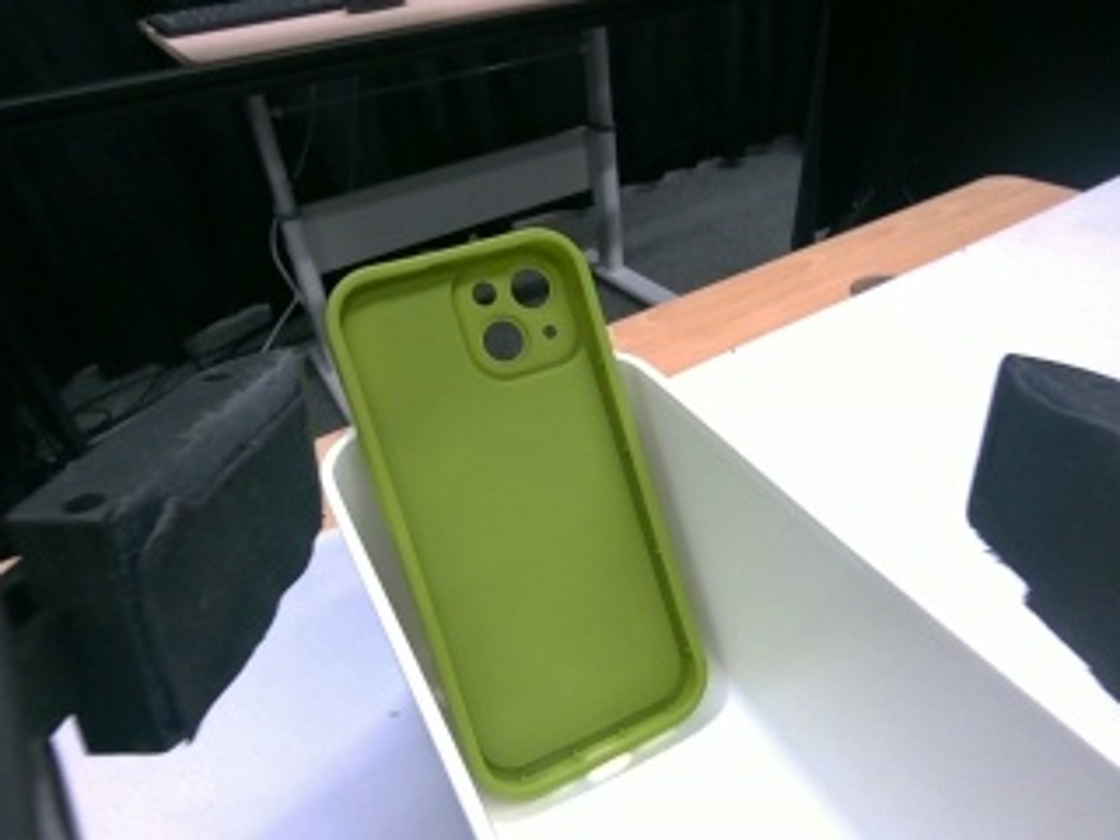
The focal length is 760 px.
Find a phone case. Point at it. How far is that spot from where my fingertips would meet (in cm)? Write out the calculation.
Where the fingertips would meet: at (658, 434), depth ~ 11.2 cm
Phone case: at (470, 348), depth ~ 22.0 cm
Forward = object depth - fingertip depth = 22.0 - 11.2 = 10.8 cm
Right of the fingertips ~ -4.4 cm
Down from the fingertips ~ -2.3 cm
Total distance = sqrt(forward**2 + right**2 + down**2) = sqrt(10.8**2 + (-4.4)**2 + (-2.3)**2) = 11.9 cm
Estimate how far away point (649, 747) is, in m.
0.228
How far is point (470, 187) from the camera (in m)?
1.756
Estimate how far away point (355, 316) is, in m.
0.209
